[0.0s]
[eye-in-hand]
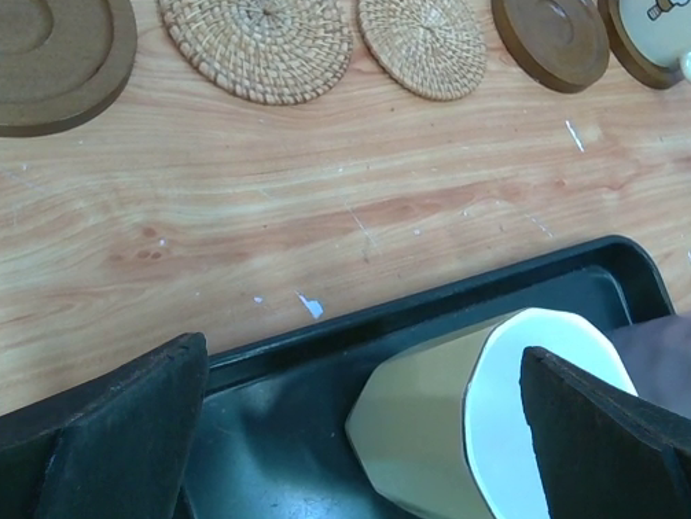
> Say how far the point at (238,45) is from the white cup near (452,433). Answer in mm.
225 millimeters.
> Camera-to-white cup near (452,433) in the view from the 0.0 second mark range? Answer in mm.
164 millimeters.
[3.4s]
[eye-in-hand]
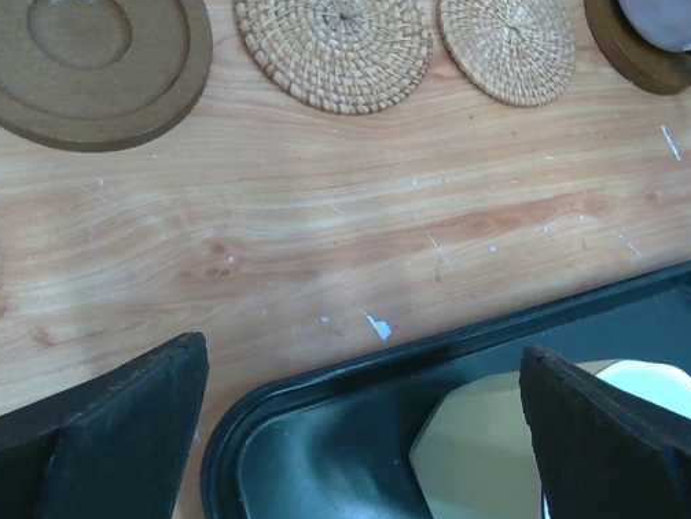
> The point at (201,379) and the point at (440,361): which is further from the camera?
The point at (440,361).
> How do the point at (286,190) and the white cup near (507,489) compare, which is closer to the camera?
The white cup near (507,489).
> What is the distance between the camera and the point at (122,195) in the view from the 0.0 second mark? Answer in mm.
246 millimeters.
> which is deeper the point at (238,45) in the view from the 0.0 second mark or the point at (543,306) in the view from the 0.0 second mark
The point at (543,306) in the view from the 0.0 second mark.
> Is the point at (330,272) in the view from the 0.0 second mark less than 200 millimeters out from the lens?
No.
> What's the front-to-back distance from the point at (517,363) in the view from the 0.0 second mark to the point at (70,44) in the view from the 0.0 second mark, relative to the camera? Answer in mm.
68 millimeters.
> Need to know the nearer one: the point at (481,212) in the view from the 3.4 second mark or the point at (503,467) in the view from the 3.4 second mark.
The point at (503,467) in the view from the 3.4 second mark.
